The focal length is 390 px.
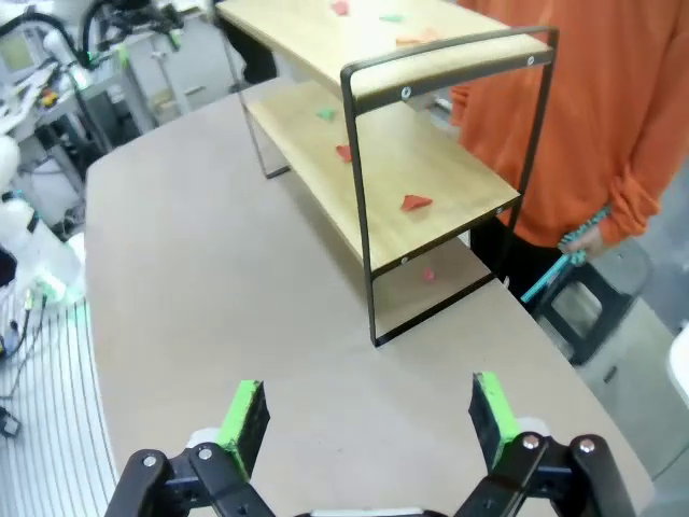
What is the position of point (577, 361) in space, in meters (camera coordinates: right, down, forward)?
(0.878, 0.350, 1.235)

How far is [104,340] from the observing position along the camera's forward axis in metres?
0.536

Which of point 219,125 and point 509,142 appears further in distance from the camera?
point 219,125

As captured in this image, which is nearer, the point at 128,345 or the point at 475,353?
the point at 475,353

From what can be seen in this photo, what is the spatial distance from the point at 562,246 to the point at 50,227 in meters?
2.728

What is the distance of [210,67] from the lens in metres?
2.671

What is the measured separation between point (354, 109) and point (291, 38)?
0.139 meters

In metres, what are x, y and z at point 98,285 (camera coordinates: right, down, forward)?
(-0.440, 0.033, 0.606)

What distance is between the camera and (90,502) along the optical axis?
1.623 ft

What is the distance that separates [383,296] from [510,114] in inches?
15.54

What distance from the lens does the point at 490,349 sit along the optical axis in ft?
1.531

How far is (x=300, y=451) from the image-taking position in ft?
1.374

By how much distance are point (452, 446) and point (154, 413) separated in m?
0.387

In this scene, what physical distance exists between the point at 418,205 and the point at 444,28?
0.608 ft

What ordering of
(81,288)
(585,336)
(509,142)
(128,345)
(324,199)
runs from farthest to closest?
(585,336) → (81,288) → (509,142) → (128,345) → (324,199)

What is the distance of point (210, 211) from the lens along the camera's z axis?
67.7 centimetres

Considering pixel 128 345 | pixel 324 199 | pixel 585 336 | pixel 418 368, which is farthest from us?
pixel 585 336

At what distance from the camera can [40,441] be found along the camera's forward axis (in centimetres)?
56.6

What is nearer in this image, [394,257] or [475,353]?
[394,257]

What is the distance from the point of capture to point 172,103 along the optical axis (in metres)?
2.537

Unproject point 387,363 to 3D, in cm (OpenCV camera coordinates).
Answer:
(5.6, 12.0, 47.5)

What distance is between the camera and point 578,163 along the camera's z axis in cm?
55.0

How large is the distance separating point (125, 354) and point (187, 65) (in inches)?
108.16
